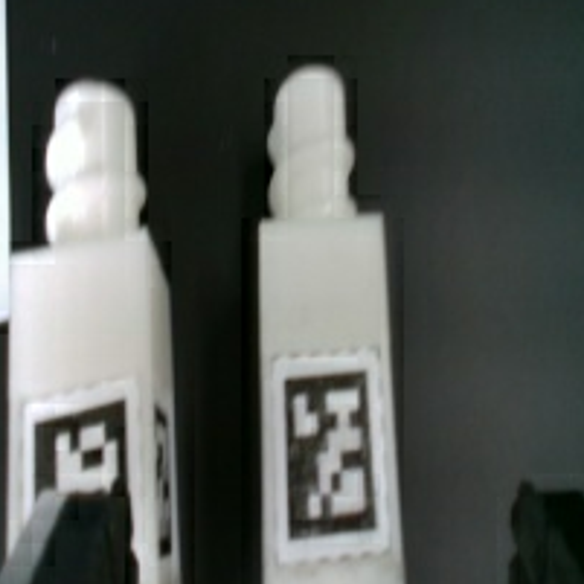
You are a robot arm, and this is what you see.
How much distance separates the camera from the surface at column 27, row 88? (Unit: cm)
14 cm

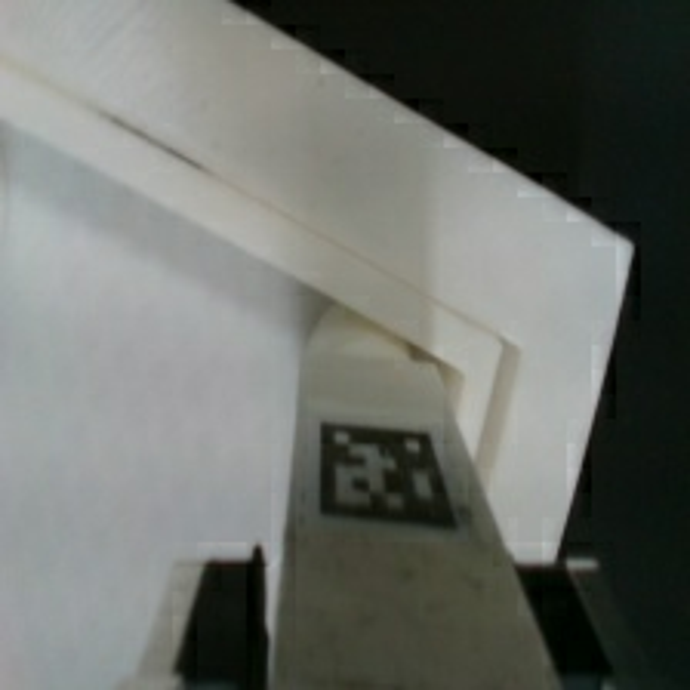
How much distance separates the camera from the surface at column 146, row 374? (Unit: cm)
14 cm

